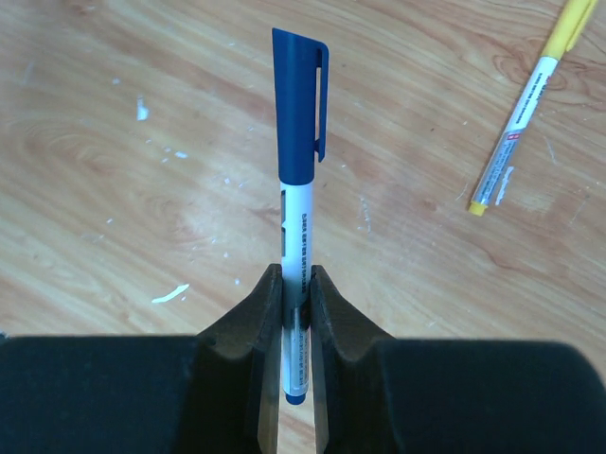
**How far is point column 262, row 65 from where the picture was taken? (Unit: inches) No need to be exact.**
10 in.

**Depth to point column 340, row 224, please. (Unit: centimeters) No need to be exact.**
26 cm.

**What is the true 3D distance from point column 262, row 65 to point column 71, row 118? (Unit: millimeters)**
149 mm.

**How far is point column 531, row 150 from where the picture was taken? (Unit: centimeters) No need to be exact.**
23 cm.

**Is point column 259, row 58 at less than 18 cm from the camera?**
No.

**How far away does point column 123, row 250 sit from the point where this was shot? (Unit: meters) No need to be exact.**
0.28 m.

